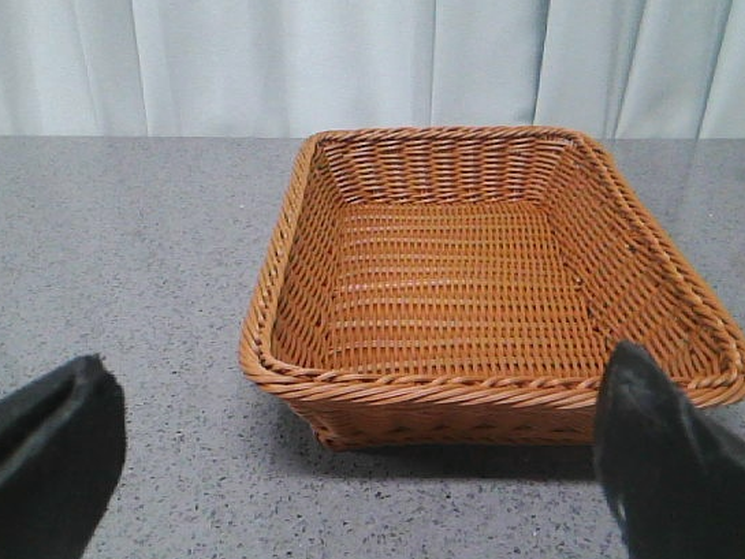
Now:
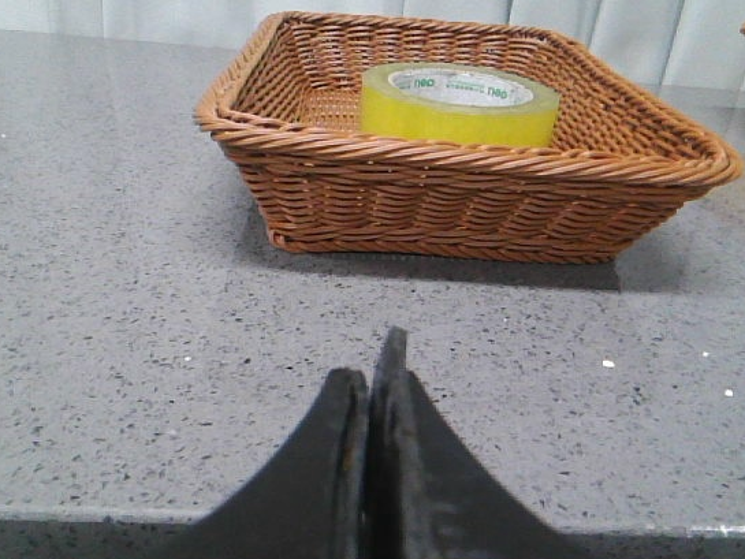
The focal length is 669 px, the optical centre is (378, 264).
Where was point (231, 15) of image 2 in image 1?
[266, 106]
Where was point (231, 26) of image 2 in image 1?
[266, 116]
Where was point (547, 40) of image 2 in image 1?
[574, 143]
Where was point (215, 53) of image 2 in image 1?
[253, 147]
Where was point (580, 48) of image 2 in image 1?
[606, 161]
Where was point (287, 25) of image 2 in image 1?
[320, 148]
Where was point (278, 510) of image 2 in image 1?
on the gripper
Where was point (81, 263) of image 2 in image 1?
[148, 483]
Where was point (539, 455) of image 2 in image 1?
out of view
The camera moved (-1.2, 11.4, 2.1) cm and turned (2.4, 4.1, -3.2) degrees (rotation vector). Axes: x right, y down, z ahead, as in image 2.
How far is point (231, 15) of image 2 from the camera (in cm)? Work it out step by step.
Match in image 1: (266, 106)
Lens distortion: small
With the camera's turn undone = (266, 106) rotated by (-2.4, -4.1, 3.2) degrees = (226, 126)
Shift in y = 126 − 15 = 111 px
Pixels from centre = 126 − 264 = -138 px
Depth = (focal length × move down − pixels from centre × move ahead) / shift = (669 × 11.4 − (-138) × 2.1) / 111 = (7626.6 − (-289.8)) / 111 = 7916.4 / 111 = 71.3 cm
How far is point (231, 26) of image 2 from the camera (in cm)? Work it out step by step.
Match in image 1: (266, 116)
Lens distortion: small
With the camera's turn undone = (266, 116) rotated by (-2.4, -4.1, 3.2) degrees = (225, 136)
Shift in y = 136 − 26 = 110 px
Pixels from centre = 136 − 264 = -128 px
Depth = (focal length × move down − pixels from centre × move ahead) / shift = (669 × 11.4 − (-128) × 2.1) / 110 = (7626.6 − (-268.8)) / 110 = 7895.4 / 110 = 71.8 cm
